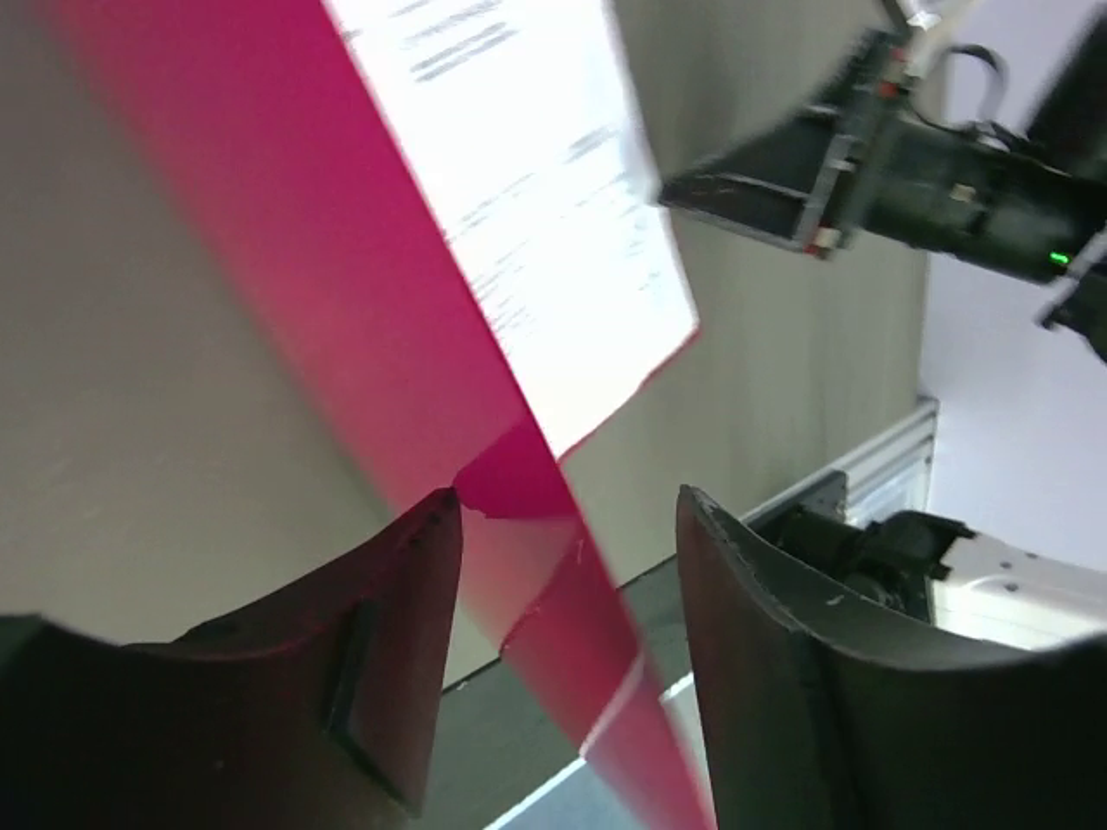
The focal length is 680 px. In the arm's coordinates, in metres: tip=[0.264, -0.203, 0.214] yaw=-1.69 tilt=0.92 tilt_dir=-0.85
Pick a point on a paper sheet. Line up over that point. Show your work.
Paper sheet: pixel (505, 95)
Going straight down, the gripper lands at: (274, 381)
Offset right in the picture ≈ 0.123 m
Offset up in the picture ≈ 0.131 m
Picture right, in the arm's axes = (cos(yaw), sin(yaw)) = (cos(-1.69), sin(-1.69)) = (-0.119, -0.993)
Picture up, in the arm's axes = (-sin(yaw), cos(yaw)) = (0.993, -0.119)
Move = offset right · picture right + offset up · picture up = 0.123 · (-0.119, -0.993) + 0.131 · (0.993, -0.119) = (0.115, -0.138) m
Goal = tip + move = (0.264, -0.203) + (0.115, -0.138) = (0.379, -0.341) m
Length of the move = √(0.115² + (-0.138)²) = 0.180 m
Lined up to begin with (within 0.02 m)? 0.180 ≥ 0.02, so no
